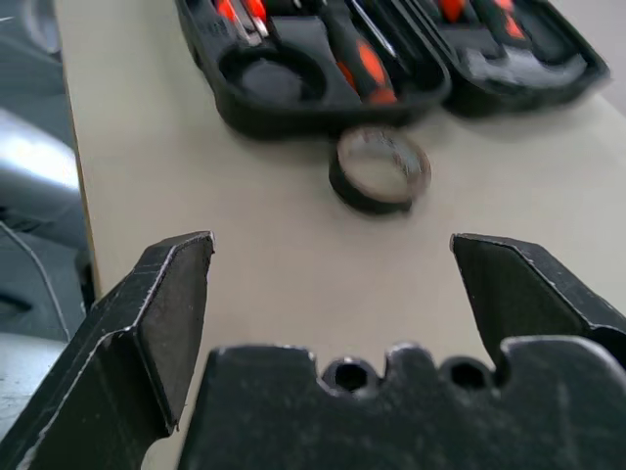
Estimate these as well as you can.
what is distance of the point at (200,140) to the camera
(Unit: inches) Looks like 7.9 in.
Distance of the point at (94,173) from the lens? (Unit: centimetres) The point at (94,173) sits about 17.8 cm away.
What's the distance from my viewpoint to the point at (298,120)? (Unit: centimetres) I'd estimate 19.1 cm.
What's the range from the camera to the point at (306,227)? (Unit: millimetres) Estimated at 186 mm.
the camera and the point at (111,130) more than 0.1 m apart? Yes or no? yes
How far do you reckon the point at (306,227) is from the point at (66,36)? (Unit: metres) ~0.181 m
